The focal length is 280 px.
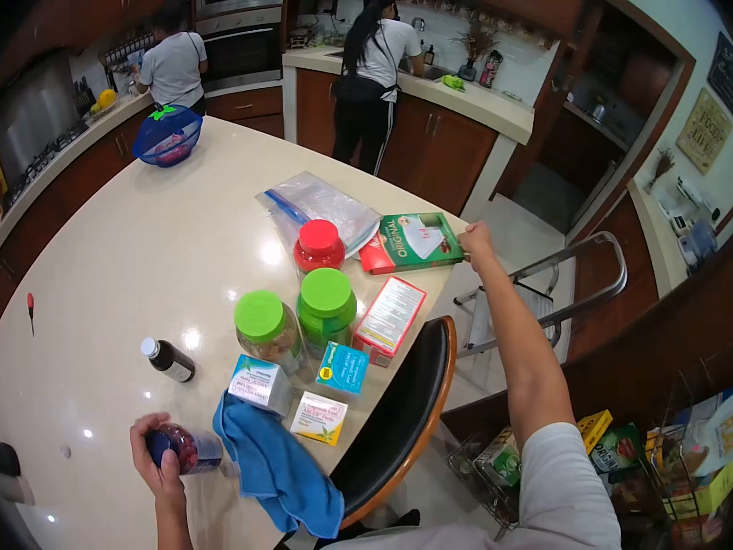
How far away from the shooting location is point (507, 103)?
1570 millimetres

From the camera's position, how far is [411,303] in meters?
0.43

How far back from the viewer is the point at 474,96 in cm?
149.3

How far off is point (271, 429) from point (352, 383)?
15.4 cm

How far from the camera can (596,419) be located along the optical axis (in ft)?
1.22

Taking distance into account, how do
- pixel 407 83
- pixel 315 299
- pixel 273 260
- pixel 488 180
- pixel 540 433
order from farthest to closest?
1. pixel 488 180
2. pixel 407 83
3. pixel 273 260
4. pixel 315 299
5. pixel 540 433

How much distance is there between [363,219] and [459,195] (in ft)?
4.70

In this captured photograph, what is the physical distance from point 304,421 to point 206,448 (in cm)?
16.6

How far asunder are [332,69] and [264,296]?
1518mm

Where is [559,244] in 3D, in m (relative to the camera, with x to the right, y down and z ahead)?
(1.659, -0.263, 2.012)

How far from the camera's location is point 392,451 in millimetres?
347

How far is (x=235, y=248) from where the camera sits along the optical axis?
52.7 cm

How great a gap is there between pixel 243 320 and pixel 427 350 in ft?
0.97

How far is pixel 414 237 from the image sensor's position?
569 mm

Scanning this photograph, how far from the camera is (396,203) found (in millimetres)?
627

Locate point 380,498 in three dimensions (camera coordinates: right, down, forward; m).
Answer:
(0.016, 0.294, 0.287)

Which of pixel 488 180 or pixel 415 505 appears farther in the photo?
pixel 488 180

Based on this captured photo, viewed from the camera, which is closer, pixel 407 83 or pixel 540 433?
pixel 540 433

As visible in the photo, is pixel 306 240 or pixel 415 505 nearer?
pixel 306 240

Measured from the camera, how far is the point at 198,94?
4.167 ft

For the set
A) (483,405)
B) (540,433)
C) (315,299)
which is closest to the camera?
(540,433)

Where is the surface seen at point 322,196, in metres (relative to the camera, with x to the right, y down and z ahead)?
(-0.101, -0.176, 0.618)

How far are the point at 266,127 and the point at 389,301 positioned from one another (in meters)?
2.17
